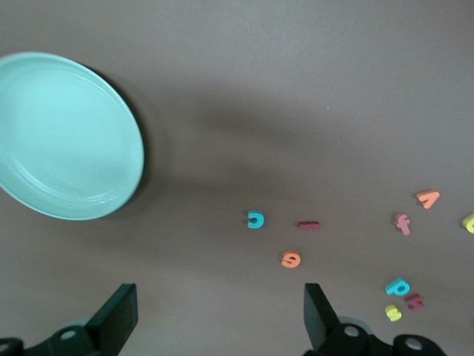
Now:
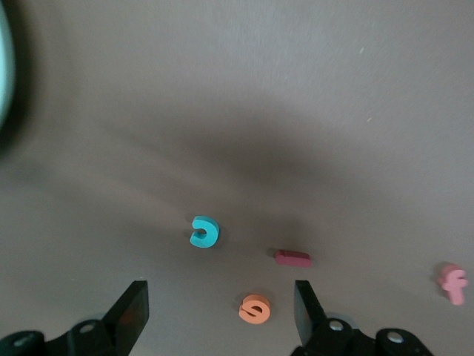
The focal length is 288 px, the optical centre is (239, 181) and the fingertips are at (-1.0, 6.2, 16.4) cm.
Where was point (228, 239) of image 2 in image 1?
[270, 221]
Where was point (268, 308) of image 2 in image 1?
[299, 256]
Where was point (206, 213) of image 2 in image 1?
[254, 208]
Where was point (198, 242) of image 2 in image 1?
[253, 225]
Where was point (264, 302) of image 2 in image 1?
[296, 253]
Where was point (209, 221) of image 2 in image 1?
[257, 212]
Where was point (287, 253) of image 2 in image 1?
[305, 222]
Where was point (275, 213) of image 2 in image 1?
[294, 200]
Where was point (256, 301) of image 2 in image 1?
[291, 253]
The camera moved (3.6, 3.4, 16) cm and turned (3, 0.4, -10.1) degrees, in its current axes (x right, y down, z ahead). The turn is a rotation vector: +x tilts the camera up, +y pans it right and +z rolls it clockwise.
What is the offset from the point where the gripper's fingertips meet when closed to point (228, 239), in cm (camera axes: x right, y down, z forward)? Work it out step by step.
Match in image 1: (270, 221)
Lens distortion: small
With the camera's turn undone = (270, 221) rotated by (-3, -0.4, 10.1) degrees = (259, 241)
Parallax in x = 259 − 228 = 31 px
Pixels from centre = 259 − 239 = 20 px
Depth = (focal length × move right − pixels from centre × move ahead) / parallax = (288 × 3.6 − 20 × 16) / 31 = (1036.8 − 320) / 31 = 716.8 / 31 = 23.1 cm
Right of the camera = (x − centre x) × depth / focal length = (228 − 239) × 23.1 / 288 = -0.9 cm
Down from the camera = (y − centre y) × depth / focal length = (239 − 181) × 23.1 / 288 = 4.7 cm
Offset = (right, down, depth) − fingertips = (-0.9, 4.7, 23.1) − (-1.0, 6.2, 16.4) = (0.1, -1.5, 6.7) cm
Between the fingers? no
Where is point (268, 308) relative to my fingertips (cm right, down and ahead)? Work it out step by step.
Match in image 1: (299, 256)
Lens distortion: small
With the camera's turn undone = (299, 256) rotated by (-3, -0.4, 10.1) degrees = (282, 282)
Parallax in y = 282 − 308 = -26 px
Pixels from centre = 282 − 181 = 101 px
Depth = (focal length × move down − pixels from centre × move ahead) / parallax = (288 × 3.4 − 101 × 16) / (-26) = (979.2 − 1616) / (-26) = -636.8 / (-26) = 24.5 cm
Right of the camera = (x − centre x) × depth / focal length = (268 − 239) × 24.5 / 288 = 2.5 cm
Down from the camera = (y − centre y) × depth / focal length = (308 − 181) × 24.5 / 288 = 10.8 cm
Offset = (right, down, depth) − fingertips = (2.5, 10.8, 24.5) − (-1.0, 6.2, 16.4) = (3.5, 4.6, 8.1) cm
Between the fingers? no
